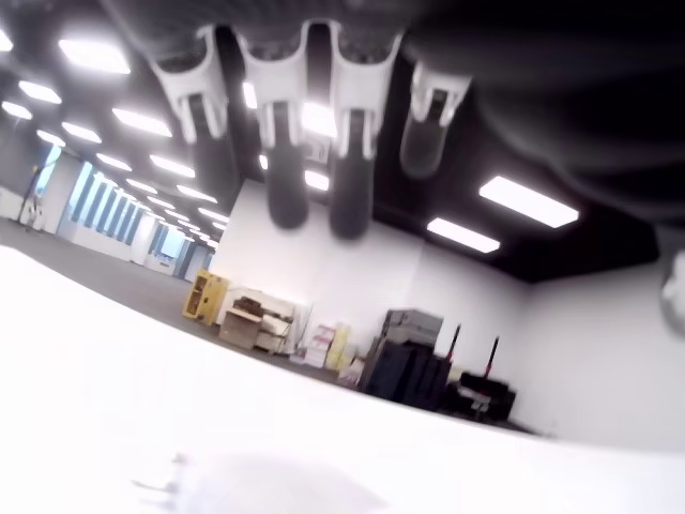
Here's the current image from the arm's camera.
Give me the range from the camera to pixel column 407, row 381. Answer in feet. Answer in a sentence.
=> The depth is 13.5 feet.
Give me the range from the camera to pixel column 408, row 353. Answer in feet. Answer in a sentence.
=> The depth is 13.8 feet.
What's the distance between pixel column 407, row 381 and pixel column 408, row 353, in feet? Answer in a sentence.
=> The distance is about 0.9 feet.
